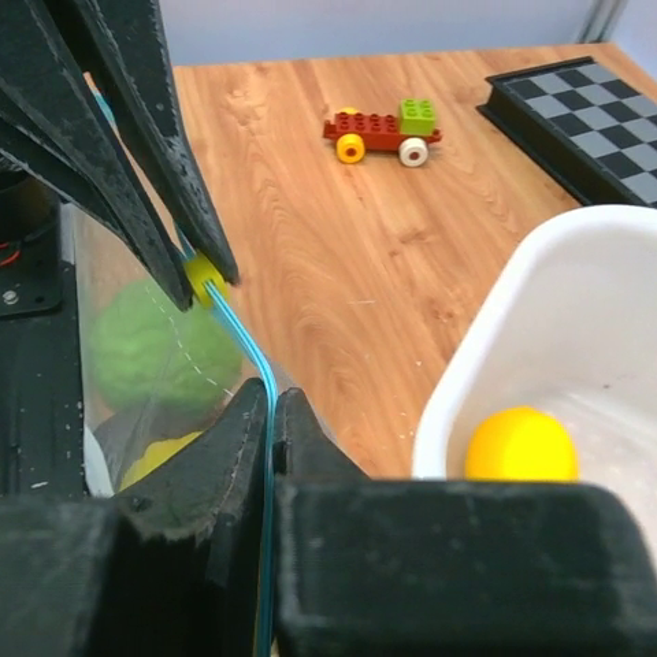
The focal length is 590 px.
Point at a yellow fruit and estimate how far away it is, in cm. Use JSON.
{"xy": [519, 451], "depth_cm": 34.1}
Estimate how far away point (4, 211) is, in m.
0.45
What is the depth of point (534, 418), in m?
0.35
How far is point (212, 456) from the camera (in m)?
0.10
